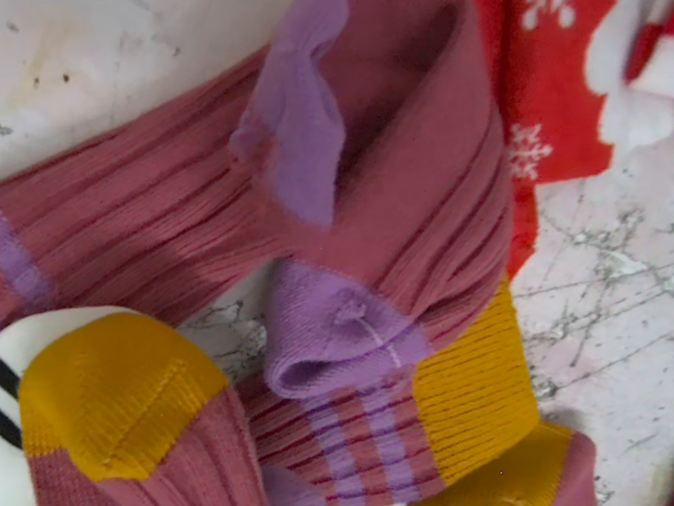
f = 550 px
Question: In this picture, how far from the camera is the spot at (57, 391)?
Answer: Around 0.133 m.

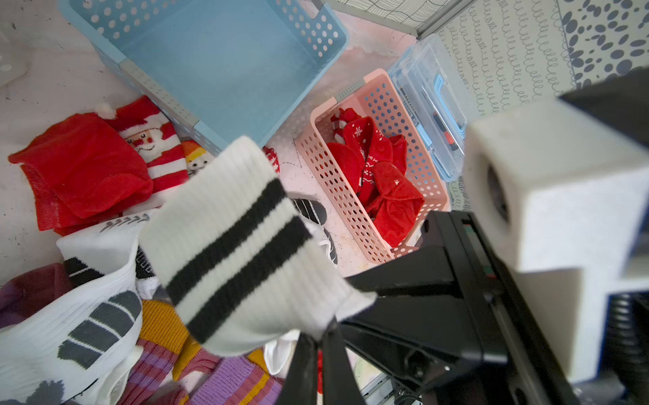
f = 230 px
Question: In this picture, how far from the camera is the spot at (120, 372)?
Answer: Around 0.213 m.

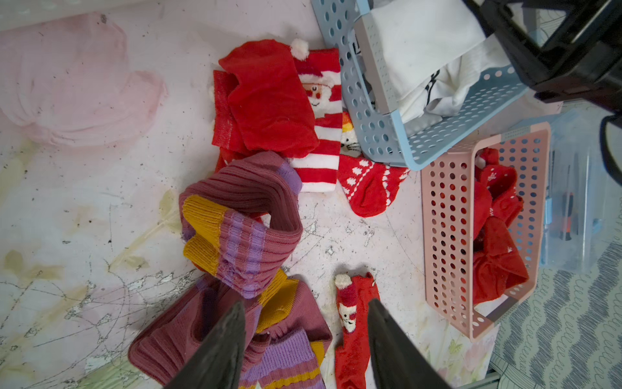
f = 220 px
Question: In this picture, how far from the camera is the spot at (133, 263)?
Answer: Around 0.210 m.

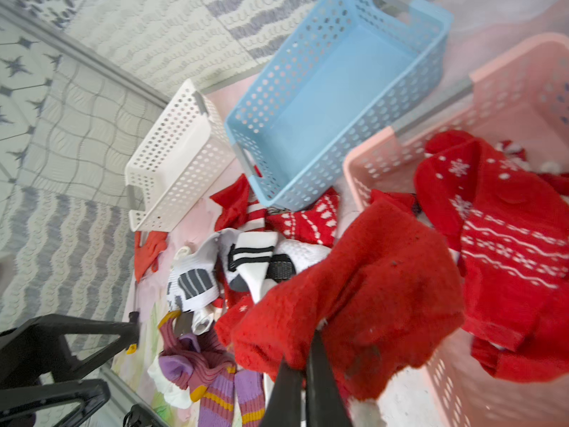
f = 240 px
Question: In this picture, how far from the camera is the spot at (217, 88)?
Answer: Around 0.667 m.

